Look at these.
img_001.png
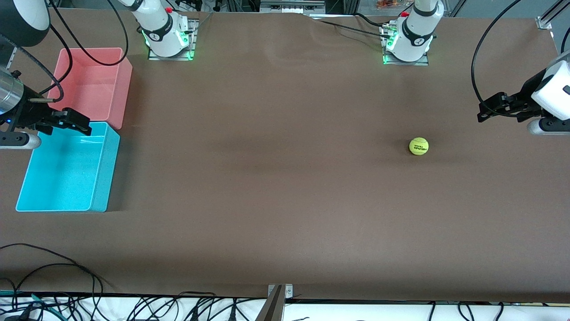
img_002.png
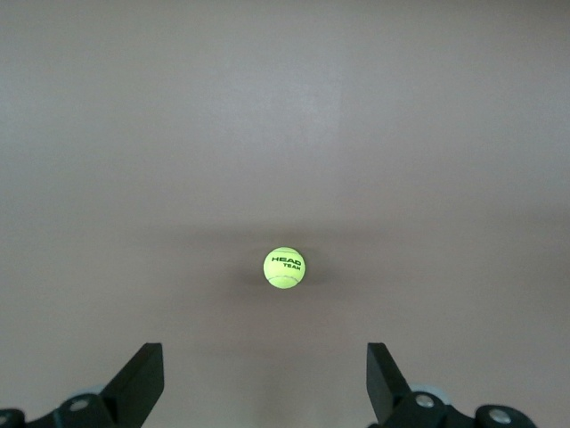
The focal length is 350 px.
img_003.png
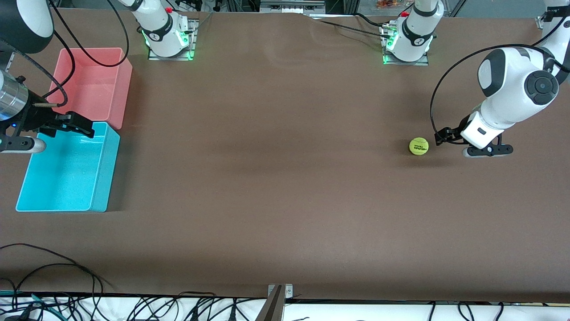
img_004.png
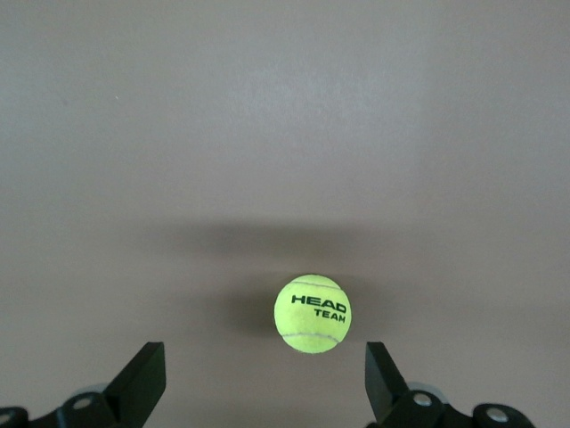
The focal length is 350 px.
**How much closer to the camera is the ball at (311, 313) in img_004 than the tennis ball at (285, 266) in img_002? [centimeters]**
25.9

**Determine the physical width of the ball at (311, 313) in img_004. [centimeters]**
6.5

